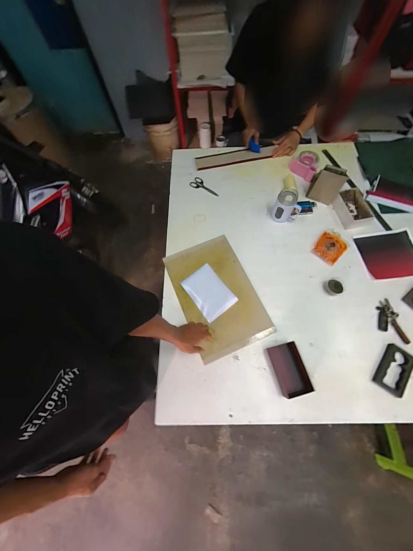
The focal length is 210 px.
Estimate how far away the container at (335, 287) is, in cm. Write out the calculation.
Edges: (324, 287), (343, 287)
Real size across the line of sight: about 7.3 cm
Size in the image = 343 - 324 = 19 px
Distance from the camera = focal length * real size / size in the image = 210 * 7.3 / 19 = 80.7 cm
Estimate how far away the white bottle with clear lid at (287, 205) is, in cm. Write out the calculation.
Edges: (284, 188), (284, 222)
Real size across the line of sight: about 14.0 cm
Size in the image = 222 - 188 = 34 px
Distance from the camera = focal length * real size / size in the image = 210 * 14.0 / 34 = 86.5 cm
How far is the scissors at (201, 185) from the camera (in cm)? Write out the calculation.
Edges: (189, 184), (218, 194)
Real size across the line of sight: about 15.0 cm
Size in the image = sqrt((218 - 189)^2 + (194 - 184)^2) = 31 px
Distance from the camera = focal length * real size / size in the image = 210 * 15.0 / 31 = 101.6 cm
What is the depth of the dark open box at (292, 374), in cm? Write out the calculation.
Edges: (279, 344), (299, 396)
Real size across the line of sight: about 18.2 cm
Size in the image = sqrt((299 - 279)^2 + (396 - 344)^2) = 56 px
Distance from the camera = focal length * real size / size in the image = 210 * 18.2 / 56 = 68.2 cm
